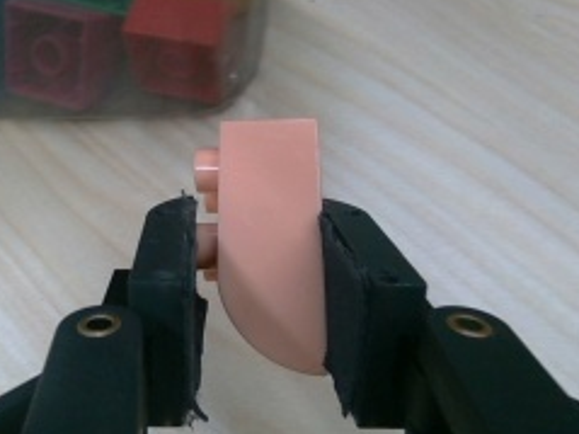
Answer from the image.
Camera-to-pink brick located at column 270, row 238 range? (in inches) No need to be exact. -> 4 in or so.
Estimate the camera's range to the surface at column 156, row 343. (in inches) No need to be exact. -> 3 in.
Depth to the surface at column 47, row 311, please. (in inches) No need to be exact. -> Depth: 6 in.
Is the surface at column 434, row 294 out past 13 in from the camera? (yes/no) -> no
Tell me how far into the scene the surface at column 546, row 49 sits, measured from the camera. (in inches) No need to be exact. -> Its depth is about 8 in.
